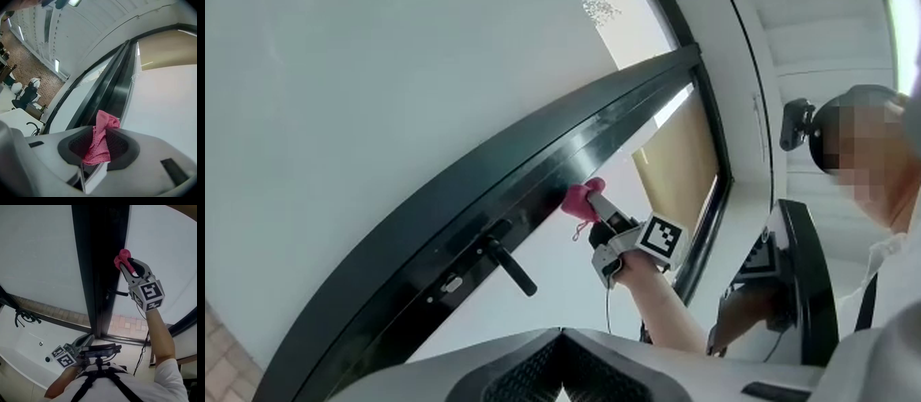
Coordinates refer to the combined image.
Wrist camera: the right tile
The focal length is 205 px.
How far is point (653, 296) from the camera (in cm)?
31.3
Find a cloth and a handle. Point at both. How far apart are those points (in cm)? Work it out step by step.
Cloth: pixel (581, 199), depth ~ 38.7 cm
Handle: pixel (506, 263), depth ~ 31.7 cm
Difference in the image plane ~ 16.4 cm
Depth difference = 38.7 - 31.7 = 7.0 cm
Total distance = sqrt(difference in the image plane**2 + depth difference**2) = sqrt(16.4**2 + 7.0**2) = 17.8 cm
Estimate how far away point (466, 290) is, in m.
0.32
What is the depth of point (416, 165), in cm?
28.9
